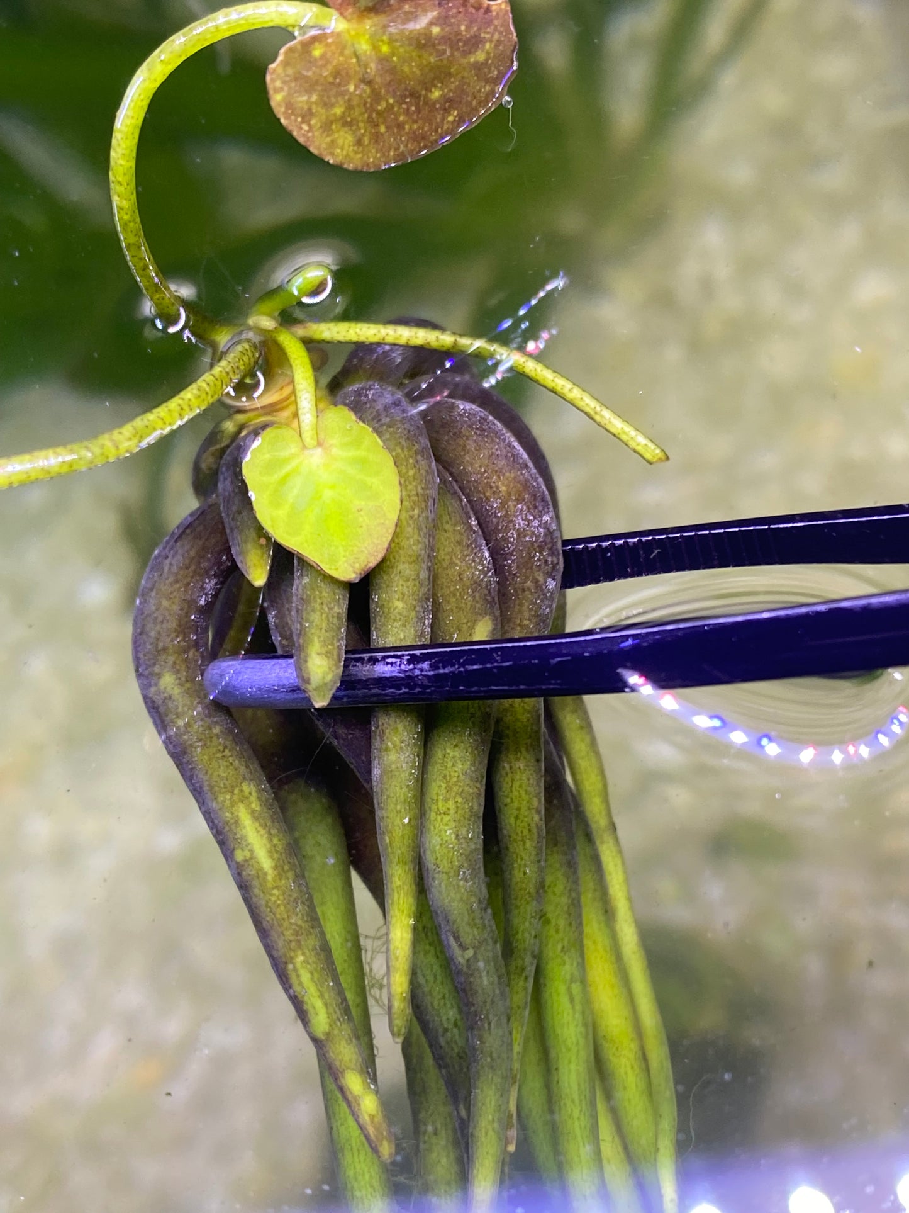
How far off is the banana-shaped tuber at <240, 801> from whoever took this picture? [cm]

Roughly 5.4 centimetres.

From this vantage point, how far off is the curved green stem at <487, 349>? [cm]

Close to 6.1 centimetres.

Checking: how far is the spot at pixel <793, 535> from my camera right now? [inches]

It's roughly 2.2 inches from the lens.

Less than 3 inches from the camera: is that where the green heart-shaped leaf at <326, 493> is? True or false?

True

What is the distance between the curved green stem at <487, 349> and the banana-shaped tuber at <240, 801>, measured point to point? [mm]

Around 27 millimetres.

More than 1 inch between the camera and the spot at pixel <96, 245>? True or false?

True

